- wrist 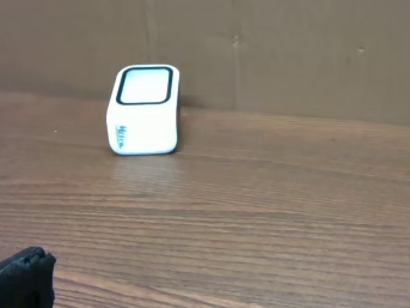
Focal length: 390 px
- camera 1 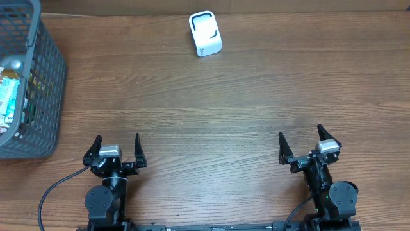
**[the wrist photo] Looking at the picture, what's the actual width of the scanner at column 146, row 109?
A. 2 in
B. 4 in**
B

